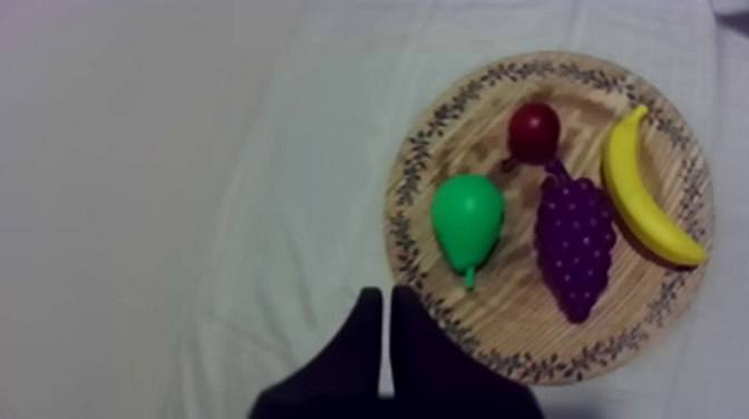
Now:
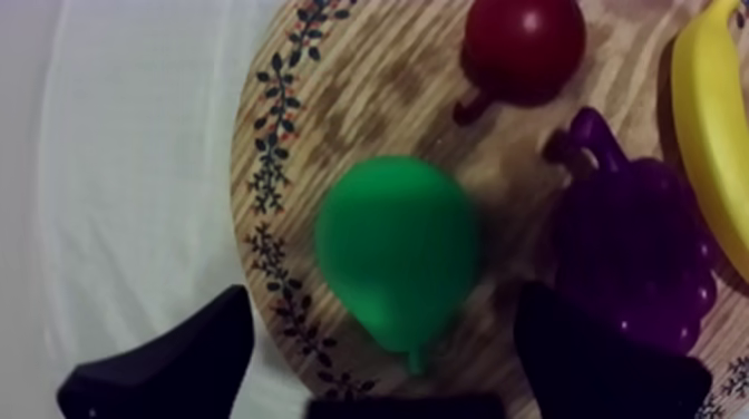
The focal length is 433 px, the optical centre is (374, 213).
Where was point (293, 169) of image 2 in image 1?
[421, 185]
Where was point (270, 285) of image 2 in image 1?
[397, 242]
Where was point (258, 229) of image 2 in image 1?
[397, 213]
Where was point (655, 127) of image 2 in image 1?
[599, 175]
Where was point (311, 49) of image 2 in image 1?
[439, 131]
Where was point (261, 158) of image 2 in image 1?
[406, 178]
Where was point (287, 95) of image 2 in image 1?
[423, 150]
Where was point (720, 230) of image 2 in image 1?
[625, 217]
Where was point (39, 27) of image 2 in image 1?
[259, 85]
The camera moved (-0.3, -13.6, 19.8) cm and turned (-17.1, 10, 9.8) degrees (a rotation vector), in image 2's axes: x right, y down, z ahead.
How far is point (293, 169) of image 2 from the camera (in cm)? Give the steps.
In image 1: (421, 185)
Lens distortion: small
Corrected for the turn = (421, 185) rotated by (17.1, -10, -9.8) degrees = (328, 47)
Disparity in y = 47 − 169 = -122 px
Pixels from centre = 47 − 213 = -166 px
Depth = (focal length × move down − pixels from centre × move ahead) / disparity = (433 × (-13.6) − (-166) × 19.8) / (-122) = (-5888.8 − (-3286.8)) / (-122) = -2602 / (-122) = 21.3 cm
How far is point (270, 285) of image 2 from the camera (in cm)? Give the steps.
In image 1: (397, 242)
Lens distortion: small
Corrected for the turn = (397, 242) rotated by (17.1, -10, -9.8) degrees = (314, 113)
Disparity in y = 113 − 285 = -172 px
Pixels from centre = 113 − 213 = -100 px
Depth = (focal length × move down − pixels from centre × move ahead) / disparity = (433 × (-13.6) − (-100) × 19.8) / (-172) = (-5888.8 − (-1980)) / (-172) = -3908.8 / (-172) = 22.7 cm
